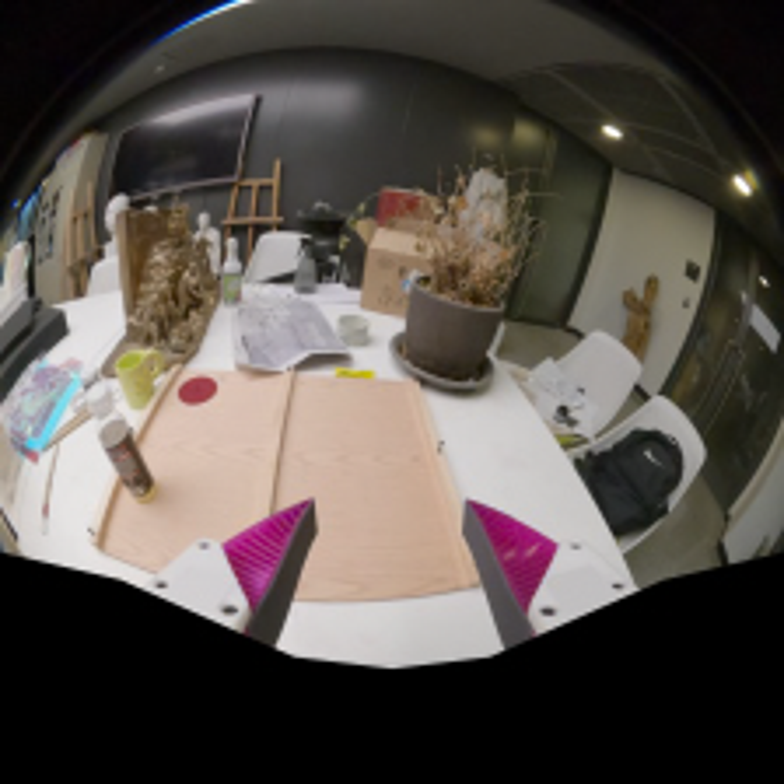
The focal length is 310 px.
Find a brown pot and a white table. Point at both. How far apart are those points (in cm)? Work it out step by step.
Brown pot: pixel (453, 330), depth ≈ 62.4 cm
White table: pixel (526, 439), depth ≈ 60.6 cm
Offset across the image ≈ 27.9 cm
Depth offset = 62.4 − 60.6 = 1.8 cm
Straight-line distance = √(offset across the image² + depth offset²) = √(27.9² + 1.8²) = 28.0 cm
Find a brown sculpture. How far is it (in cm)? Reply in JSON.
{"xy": [162, 288], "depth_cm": 51.5}
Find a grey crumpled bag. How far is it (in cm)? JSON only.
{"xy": [281, 334], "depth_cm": 75.4}
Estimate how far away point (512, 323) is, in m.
3.381
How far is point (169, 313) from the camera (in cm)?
57.7
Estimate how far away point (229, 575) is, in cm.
7.3
